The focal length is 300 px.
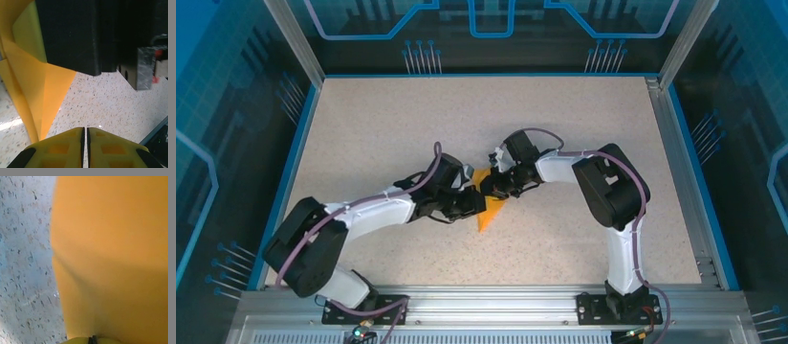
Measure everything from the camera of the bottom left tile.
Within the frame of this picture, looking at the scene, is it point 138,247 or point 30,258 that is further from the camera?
point 30,258

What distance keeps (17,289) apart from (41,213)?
0.051 meters

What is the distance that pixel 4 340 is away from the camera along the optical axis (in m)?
0.183

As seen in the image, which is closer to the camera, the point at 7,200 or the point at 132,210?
the point at 132,210

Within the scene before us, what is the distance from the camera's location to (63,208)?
91 millimetres

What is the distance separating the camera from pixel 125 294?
3.21 inches

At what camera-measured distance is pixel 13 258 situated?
0.445ft

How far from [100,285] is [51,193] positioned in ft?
0.110

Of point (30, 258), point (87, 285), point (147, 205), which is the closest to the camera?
point (147, 205)

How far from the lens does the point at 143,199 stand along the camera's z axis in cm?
6.7

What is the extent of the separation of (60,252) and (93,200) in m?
0.027

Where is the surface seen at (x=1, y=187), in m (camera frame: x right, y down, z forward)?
(-0.035, -0.030, 0.124)

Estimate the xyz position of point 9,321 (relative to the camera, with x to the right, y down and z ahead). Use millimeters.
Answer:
(-41, 33, 165)

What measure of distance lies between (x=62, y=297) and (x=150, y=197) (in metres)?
0.057

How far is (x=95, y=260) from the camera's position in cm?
8.7

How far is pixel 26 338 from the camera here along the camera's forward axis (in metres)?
0.153

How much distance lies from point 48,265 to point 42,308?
0.025m

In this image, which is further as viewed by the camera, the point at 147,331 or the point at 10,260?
the point at 10,260

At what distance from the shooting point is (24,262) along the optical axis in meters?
0.127

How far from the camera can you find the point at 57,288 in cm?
11.1

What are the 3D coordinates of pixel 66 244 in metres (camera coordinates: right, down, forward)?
(-0.006, -0.005, 0.095)

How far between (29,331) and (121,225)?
0.092 m

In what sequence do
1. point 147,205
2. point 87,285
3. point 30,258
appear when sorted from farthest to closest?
point 30,258 → point 87,285 → point 147,205
